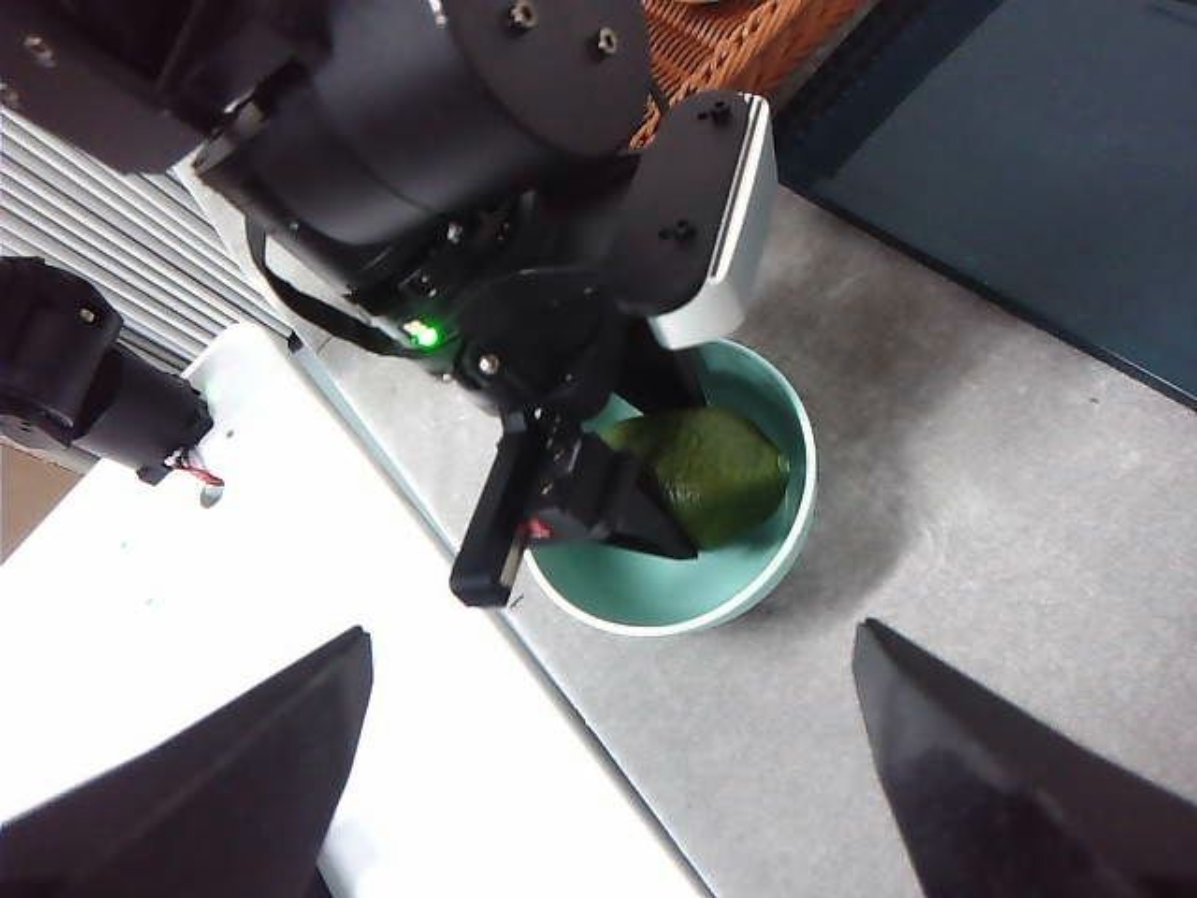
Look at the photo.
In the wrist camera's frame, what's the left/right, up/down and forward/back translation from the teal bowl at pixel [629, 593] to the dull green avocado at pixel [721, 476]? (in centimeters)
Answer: 3.2 cm right, 4.9 cm up and 3.9 cm back
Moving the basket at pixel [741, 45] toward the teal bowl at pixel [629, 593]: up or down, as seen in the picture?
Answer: down
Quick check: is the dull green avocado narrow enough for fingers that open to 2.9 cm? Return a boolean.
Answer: false
